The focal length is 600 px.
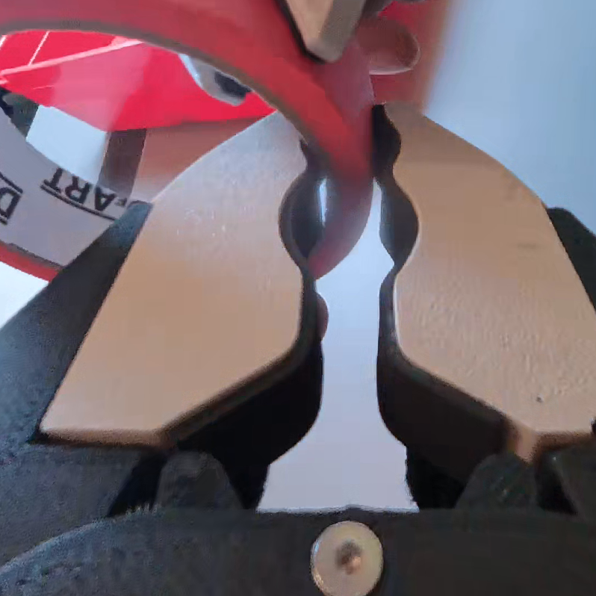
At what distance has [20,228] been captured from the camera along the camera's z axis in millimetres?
145

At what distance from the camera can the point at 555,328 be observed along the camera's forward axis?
7.6 cm

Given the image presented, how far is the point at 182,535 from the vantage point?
5.9cm

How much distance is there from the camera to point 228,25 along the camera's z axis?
83 mm

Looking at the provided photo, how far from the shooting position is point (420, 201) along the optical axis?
0.094 metres

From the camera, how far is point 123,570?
2.27 inches

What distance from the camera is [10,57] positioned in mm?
449

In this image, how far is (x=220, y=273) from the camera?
85 millimetres
